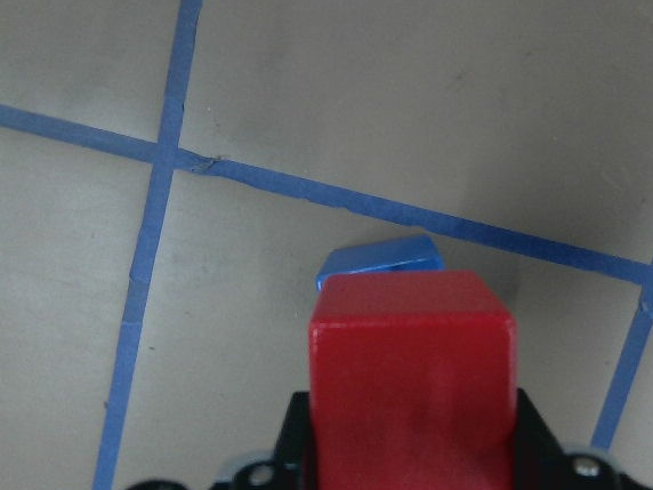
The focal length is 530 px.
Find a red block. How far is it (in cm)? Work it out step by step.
Location: (414, 390)
Edge pixels: (312, 386), (515, 386)
Span in the image = 515 - 312 = 203 px
Physical span ~ 4.9 cm
Depth = focal length * physical span / span in the image = 530 * 4.9 / 203 = 12.8 cm
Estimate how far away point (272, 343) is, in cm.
25.9
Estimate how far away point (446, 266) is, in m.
0.25
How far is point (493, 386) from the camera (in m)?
0.13
